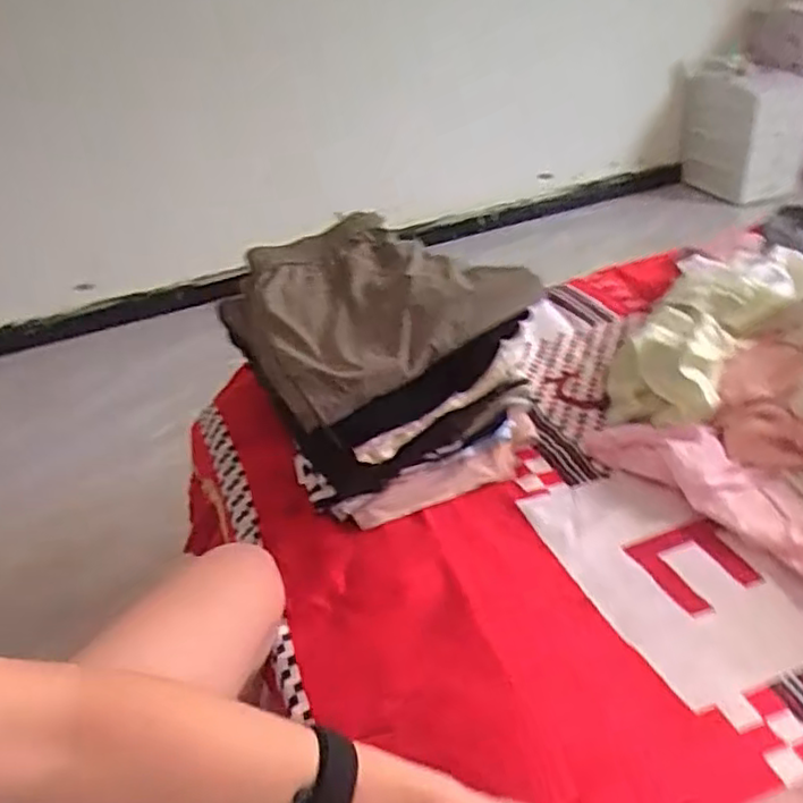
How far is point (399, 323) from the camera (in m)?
0.849
